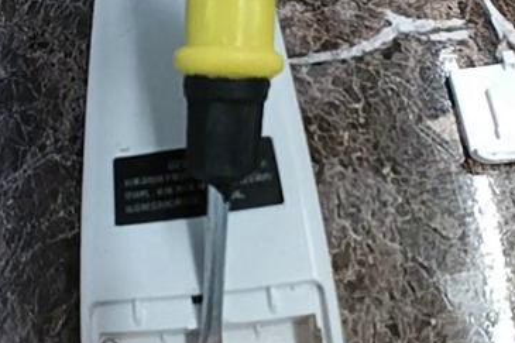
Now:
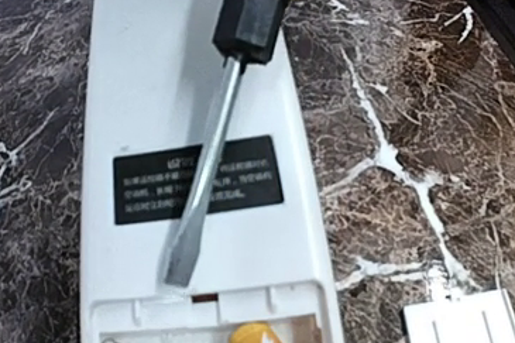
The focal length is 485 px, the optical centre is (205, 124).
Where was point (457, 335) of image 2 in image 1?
out of view
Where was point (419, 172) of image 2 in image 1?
out of view
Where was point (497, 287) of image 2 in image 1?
out of view
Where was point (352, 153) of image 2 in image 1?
out of view
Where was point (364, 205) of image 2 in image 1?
out of view
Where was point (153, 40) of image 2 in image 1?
moved
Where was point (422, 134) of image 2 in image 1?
out of view
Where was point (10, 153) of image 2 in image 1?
out of view
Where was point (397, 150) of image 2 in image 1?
out of view
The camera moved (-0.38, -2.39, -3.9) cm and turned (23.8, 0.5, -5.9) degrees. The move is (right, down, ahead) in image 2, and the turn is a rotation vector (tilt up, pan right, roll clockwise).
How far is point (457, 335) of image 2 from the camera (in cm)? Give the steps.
Same point in image 1: out of view, so can't triangulate
Depth by eye ~ 16.5 cm
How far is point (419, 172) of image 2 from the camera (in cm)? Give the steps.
Same point in image 1: out of view, so can't triangulate
Depth by eye ~ 23.1 cm
